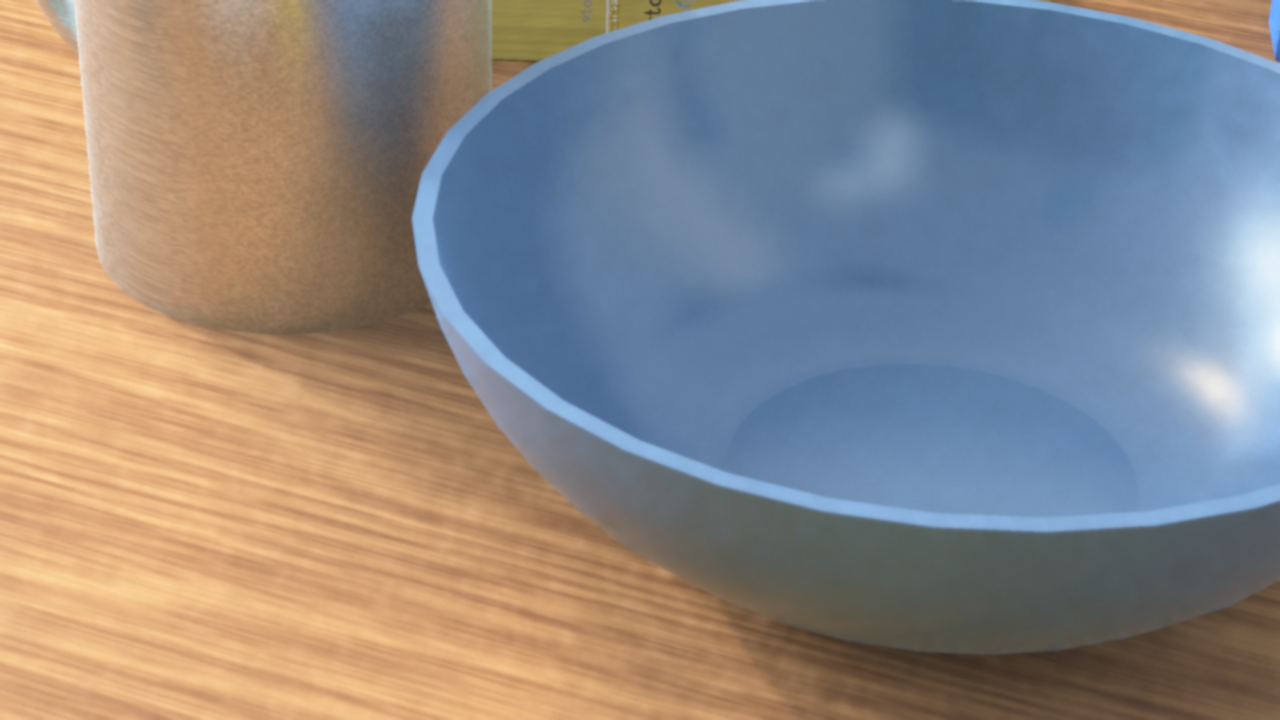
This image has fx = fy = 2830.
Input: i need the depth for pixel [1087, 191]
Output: Close to 47.8cm.
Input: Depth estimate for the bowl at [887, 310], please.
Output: Roughly 47.6cm from the viewpoint.
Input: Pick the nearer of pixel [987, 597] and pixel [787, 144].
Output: Pixel [987, 597], by the look of it.
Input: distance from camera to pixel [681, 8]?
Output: 56.0cm from the camera.
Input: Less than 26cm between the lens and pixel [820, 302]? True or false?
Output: False
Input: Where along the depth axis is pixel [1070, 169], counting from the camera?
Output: Roughly 47.9cm from the viewpoint.
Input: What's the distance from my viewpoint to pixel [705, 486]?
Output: Somewhere near 35.7cm.
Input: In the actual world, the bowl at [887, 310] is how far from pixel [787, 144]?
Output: approx 3.3cm
